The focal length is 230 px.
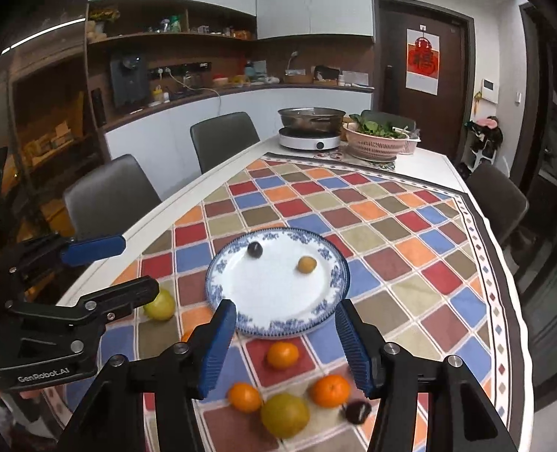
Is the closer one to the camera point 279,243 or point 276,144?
point 279,243

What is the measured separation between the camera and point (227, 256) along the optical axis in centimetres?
37.2

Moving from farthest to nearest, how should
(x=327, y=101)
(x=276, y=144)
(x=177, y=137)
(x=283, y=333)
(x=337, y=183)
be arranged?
1. (x=327, y=101)
2. (x=177, y=137)
3. (x=276, y=144)
4. (x=337, y=183)
5. (x=283, y=333)

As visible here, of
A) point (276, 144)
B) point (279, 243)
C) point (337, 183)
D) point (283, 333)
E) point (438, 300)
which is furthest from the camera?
point (276, 144)

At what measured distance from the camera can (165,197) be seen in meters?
1.125

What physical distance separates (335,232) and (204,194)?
1.180ft

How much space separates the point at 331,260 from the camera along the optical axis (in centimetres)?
35.3

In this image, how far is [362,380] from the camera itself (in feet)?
0.216

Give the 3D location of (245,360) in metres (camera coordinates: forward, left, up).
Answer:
(0.237, 0.041, -0.159)

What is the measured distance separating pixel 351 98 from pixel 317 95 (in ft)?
0.959

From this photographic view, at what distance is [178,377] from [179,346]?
0.69 inches

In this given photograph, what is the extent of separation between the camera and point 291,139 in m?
0.796

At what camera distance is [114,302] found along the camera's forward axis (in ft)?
0.314

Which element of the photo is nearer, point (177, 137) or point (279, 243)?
point (279, 243)

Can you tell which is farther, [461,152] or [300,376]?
[461,152]

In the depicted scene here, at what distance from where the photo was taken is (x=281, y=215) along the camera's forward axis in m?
0.481

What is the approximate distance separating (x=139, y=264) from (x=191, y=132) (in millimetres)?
659

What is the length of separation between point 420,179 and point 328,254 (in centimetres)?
51.0

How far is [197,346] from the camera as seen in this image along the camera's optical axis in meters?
0.078

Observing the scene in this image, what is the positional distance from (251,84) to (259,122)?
1.448 ft

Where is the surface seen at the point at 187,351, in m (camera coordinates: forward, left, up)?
(0.072, 0.035, -0.047)

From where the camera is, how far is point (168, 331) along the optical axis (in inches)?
10.54

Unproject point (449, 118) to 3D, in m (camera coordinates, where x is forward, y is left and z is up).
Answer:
(1.595, -1.653, 1.098)
